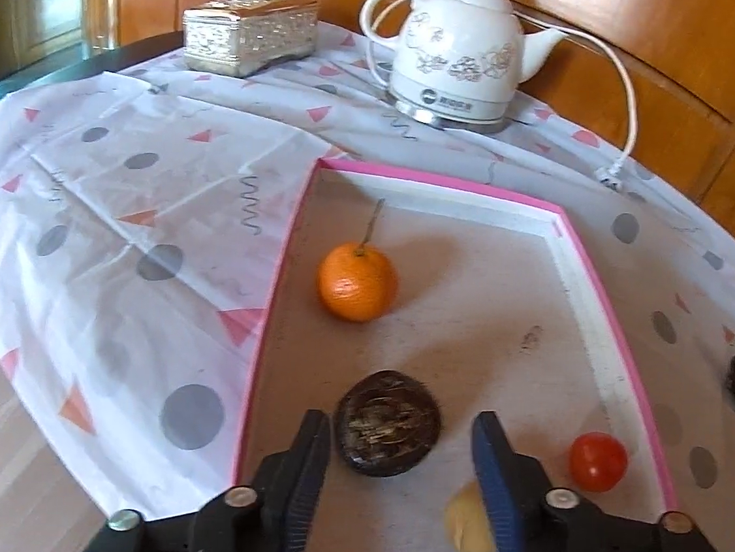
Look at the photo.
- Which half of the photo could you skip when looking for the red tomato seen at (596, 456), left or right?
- Left.
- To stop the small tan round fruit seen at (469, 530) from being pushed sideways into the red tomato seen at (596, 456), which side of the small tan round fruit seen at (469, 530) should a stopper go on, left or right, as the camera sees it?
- Right.
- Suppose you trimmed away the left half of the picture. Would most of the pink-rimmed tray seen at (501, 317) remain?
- Yes.
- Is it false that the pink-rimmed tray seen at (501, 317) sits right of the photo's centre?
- No.
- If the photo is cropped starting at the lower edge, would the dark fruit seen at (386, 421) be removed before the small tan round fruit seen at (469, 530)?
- No.
